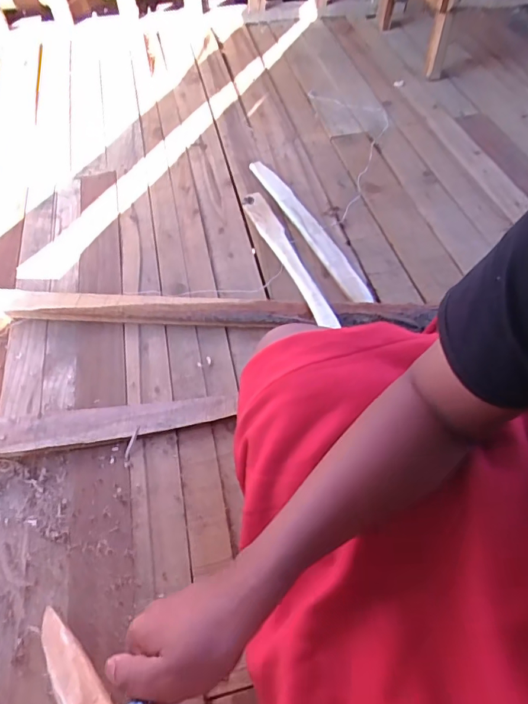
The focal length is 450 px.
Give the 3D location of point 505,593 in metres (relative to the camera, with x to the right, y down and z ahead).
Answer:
(0.197, 0.197, 0.370)

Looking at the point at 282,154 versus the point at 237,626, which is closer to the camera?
the point at 237,626

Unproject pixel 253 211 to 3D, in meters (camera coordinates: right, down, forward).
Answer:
(-0.021, -0.290, 0.934)

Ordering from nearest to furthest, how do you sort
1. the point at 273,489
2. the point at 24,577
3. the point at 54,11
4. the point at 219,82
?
the point at 273,489 < the point at 24,577 < the point at 219,82 < the point at 54,11

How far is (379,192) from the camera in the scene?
103.1cm

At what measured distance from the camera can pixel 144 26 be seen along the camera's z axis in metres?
1.512

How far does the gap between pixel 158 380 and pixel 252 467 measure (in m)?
0.274

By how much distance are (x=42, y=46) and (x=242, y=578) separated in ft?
5.707

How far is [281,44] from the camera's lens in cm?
144.6

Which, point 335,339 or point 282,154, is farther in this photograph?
point 282,154

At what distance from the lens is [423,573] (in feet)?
1.317

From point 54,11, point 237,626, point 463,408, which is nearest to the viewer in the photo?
point 237,626

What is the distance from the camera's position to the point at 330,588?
1.443 feet

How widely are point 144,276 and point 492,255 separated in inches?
26.32

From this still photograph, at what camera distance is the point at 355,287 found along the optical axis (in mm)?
834

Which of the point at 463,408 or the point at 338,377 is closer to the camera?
the point at 463,408

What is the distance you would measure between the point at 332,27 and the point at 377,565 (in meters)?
1.848

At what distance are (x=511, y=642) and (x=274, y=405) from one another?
0.295 m

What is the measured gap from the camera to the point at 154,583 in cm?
55.2

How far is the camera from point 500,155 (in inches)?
43.41

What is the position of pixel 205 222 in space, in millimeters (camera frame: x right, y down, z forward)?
(-126, -278, 968)

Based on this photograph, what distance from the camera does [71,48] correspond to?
4.475 feet

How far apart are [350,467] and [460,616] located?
14.9cm
